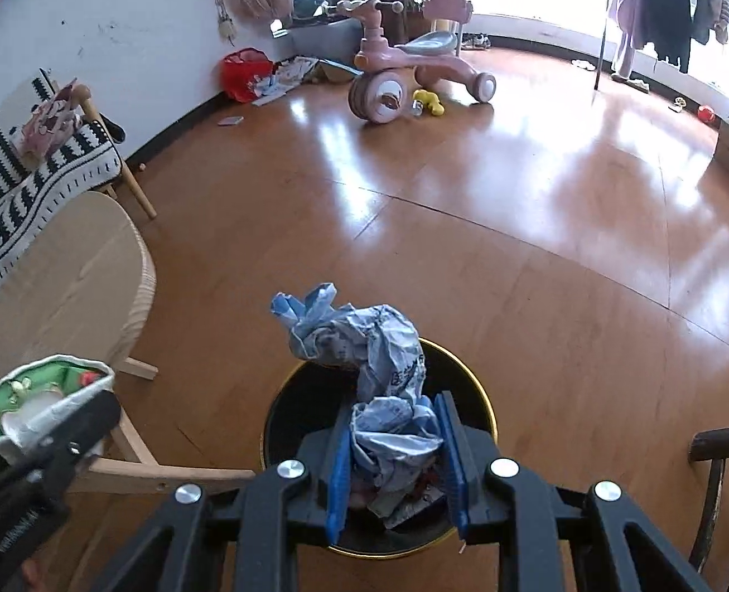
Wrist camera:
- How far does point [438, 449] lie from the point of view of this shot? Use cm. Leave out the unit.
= 9.3
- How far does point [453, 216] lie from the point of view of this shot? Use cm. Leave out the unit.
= 86.6
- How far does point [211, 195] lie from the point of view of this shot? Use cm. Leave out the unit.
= 116.0
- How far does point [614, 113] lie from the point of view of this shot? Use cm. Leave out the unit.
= 125.6
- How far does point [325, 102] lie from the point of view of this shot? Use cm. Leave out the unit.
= 154.5
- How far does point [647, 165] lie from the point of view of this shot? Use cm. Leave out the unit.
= 95.4
